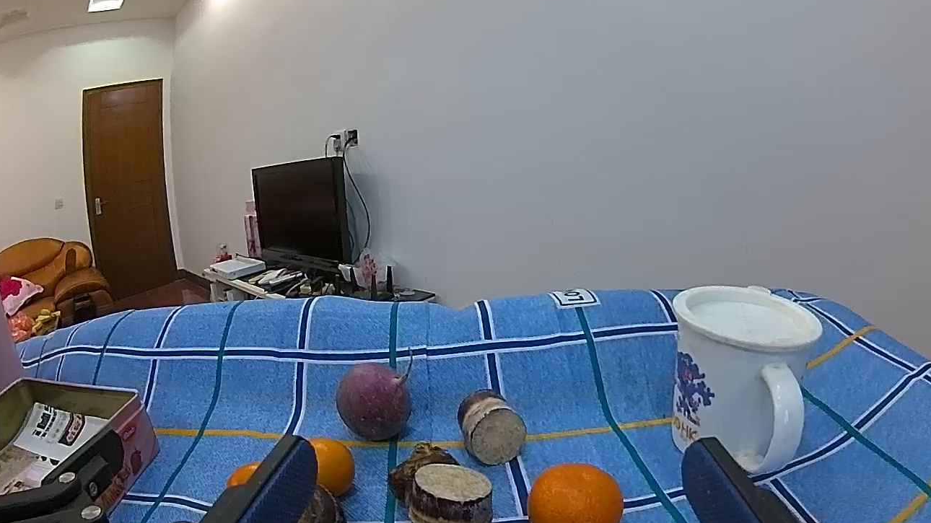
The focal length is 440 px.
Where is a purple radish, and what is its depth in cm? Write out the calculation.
Position in the image: (372, 411)
Edge pixels: (373, 363), (373, 441)
Apparent size = 441 - 363 = 78 px
Actual size: about 5.1 cm
Depth = focal length * actual size / apparent size = 440 * 5.1 / 78 = 28.8 cm
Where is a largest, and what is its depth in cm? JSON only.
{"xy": [574, 505], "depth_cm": 19.2}
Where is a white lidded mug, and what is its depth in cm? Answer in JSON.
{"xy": [742, 375], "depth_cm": 21.5}
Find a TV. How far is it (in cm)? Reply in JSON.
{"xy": [302, 208], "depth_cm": 181.1}
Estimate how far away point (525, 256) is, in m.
1.402
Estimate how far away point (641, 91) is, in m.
1.039
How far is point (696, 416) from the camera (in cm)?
24.7
